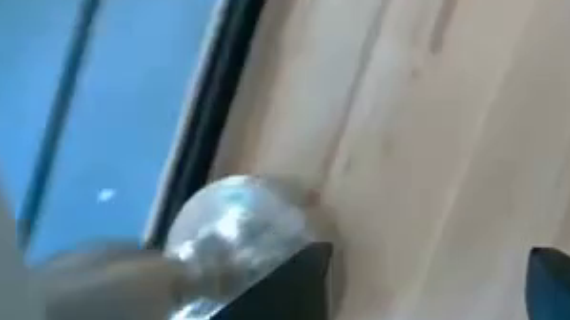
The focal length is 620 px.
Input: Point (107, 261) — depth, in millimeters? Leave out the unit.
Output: 327
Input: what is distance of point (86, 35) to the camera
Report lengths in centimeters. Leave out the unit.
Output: 181.8
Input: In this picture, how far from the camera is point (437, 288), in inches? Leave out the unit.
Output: 14.3
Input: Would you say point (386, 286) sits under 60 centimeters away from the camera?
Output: Yep.
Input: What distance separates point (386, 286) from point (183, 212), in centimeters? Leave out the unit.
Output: 14.8
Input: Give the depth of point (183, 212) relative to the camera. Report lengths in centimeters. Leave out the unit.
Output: 43.8
